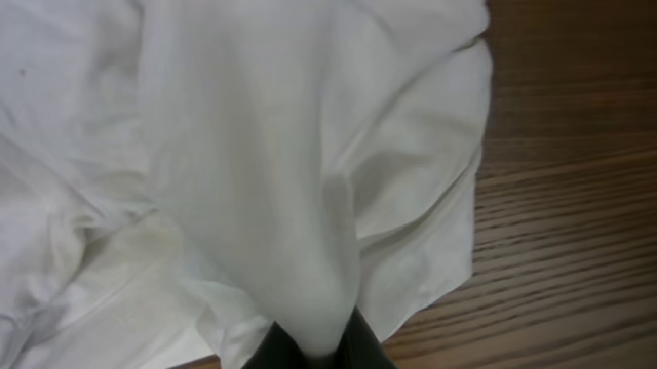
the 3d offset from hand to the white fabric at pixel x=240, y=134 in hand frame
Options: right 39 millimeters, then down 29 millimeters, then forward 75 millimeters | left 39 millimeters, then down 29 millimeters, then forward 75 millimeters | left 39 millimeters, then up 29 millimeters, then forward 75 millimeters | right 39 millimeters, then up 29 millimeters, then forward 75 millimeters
left 39 millimeters, then up 29 millimeters, then forward 75 millimeters
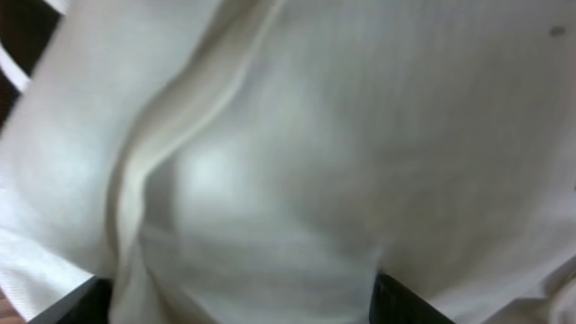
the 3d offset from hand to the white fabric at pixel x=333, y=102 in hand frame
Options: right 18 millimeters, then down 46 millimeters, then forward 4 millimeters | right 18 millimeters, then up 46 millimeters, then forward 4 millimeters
right 18 millimeters, then up 46 millimeters, then forward 4 millimeters
